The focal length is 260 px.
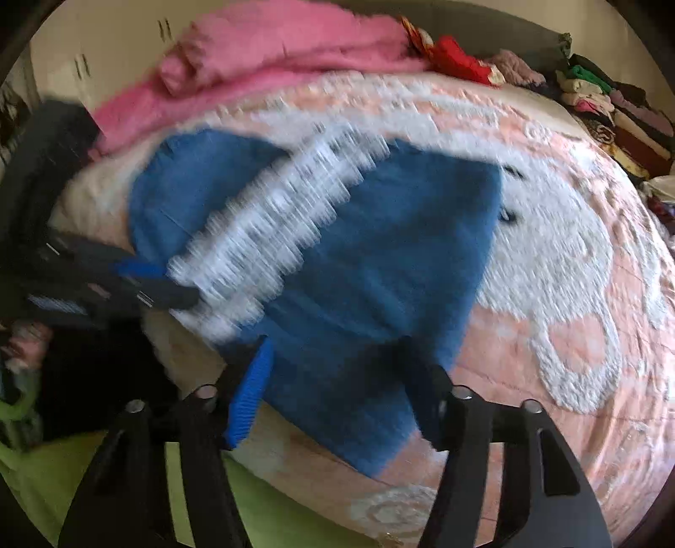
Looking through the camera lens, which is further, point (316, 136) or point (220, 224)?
point (316, 136)

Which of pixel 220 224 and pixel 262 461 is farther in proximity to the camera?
pixel 220 224

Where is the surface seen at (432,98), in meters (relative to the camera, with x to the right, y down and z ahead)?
(0.197, -0.363, 0.406)

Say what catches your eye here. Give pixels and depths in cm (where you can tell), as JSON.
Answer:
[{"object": "folded leg", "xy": [380, 296], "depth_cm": 13.2}, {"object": "pink duvet", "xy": [274, 47]}]

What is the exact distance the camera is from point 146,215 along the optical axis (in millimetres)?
179

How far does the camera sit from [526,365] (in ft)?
0.364

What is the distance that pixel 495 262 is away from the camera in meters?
0.152

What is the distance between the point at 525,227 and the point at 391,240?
0.127 m

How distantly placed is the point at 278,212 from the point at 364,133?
0.346 feet

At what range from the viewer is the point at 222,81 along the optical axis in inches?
18.19

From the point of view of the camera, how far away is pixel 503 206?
18.5cm

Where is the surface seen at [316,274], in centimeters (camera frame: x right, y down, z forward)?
(-1.0, -0.2, 14.5)

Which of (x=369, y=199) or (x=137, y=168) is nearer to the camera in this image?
(x=369, y=199)

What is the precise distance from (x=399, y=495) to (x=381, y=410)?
2.21 inches

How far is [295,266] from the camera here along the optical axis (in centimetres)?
15.0

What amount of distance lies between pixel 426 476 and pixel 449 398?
6.8 centimetres

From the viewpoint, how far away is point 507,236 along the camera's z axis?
0.165m

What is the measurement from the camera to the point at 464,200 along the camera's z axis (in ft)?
0.524
